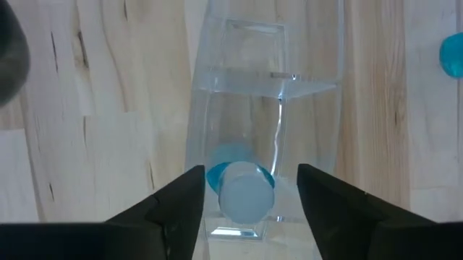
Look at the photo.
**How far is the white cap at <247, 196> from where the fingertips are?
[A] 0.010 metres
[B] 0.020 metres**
[B]

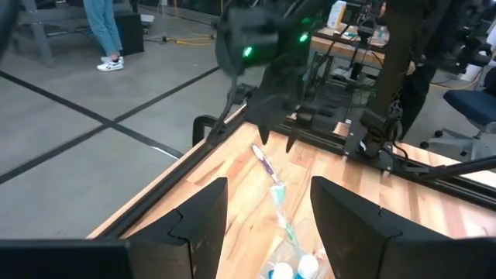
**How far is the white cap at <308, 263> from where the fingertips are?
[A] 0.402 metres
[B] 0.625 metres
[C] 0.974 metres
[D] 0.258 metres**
[D]

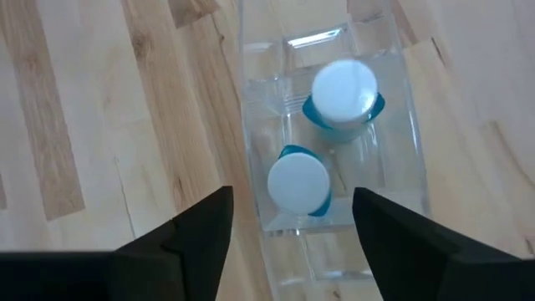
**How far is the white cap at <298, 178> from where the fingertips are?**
0.015 metres

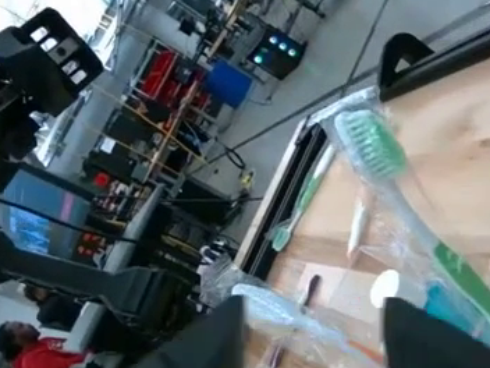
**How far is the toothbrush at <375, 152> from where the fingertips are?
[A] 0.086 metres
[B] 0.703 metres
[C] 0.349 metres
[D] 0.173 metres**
[A]

